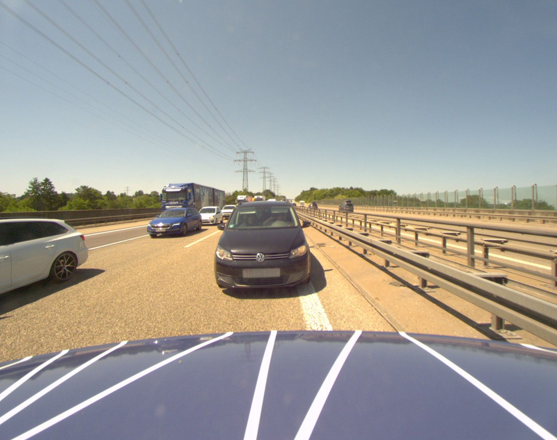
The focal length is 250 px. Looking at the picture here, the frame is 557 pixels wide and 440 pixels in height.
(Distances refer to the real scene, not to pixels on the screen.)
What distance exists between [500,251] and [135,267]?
882 cm

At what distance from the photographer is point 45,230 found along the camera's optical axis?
5231 millimetres

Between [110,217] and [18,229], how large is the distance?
21476 mm

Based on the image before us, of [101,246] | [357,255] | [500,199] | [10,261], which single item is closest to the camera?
[10,261]

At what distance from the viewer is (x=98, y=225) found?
2147 centimetres

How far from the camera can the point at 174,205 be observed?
23218mm

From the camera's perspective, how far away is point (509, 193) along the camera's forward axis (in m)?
26.2

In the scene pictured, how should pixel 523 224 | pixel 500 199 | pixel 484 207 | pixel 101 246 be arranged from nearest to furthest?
pixel 101 246 → pixel 523 224 → pixel 500 199 → pixel 484 207

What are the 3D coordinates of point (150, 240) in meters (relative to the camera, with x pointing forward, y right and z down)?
(12.20, -6.32, 1.01)

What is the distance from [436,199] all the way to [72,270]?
42.8m

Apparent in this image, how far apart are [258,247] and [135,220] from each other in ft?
93.7

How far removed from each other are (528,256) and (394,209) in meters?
47.1

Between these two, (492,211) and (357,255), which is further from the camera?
(492,211)

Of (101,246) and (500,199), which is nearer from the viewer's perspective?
(101,246)

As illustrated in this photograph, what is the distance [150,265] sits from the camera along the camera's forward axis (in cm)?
725

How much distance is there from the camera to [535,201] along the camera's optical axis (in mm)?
23501

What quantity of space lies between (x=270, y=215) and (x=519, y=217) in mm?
28886

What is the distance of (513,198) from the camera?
25.4m

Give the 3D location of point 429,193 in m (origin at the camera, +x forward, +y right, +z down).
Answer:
(39.37, 23.55, -4.18)

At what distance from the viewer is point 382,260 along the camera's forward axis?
15.6ft

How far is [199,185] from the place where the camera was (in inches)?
1070

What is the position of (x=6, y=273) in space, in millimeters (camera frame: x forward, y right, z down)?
(4127, -4541, 883)
